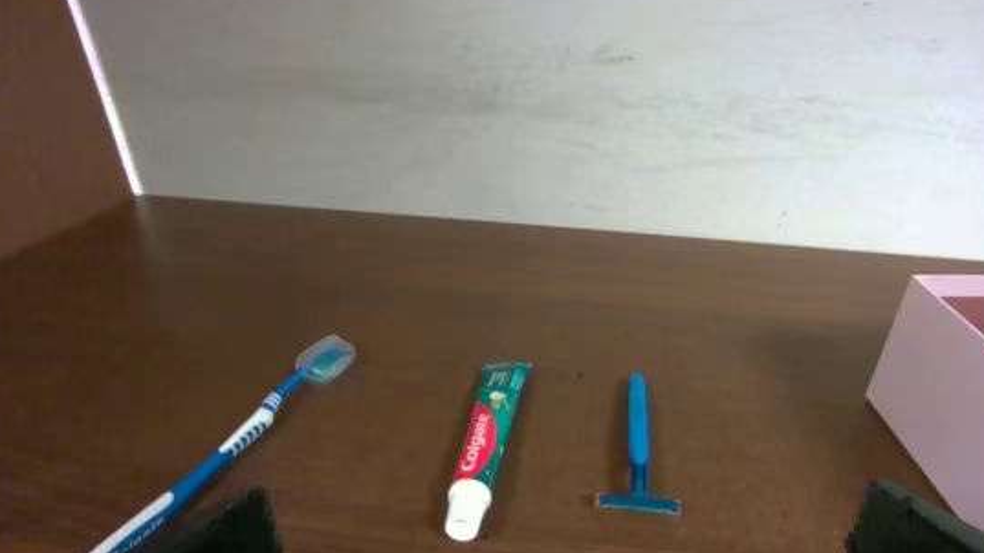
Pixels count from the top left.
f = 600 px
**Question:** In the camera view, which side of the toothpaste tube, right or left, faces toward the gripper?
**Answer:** right

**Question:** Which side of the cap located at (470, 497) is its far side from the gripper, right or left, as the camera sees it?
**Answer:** left

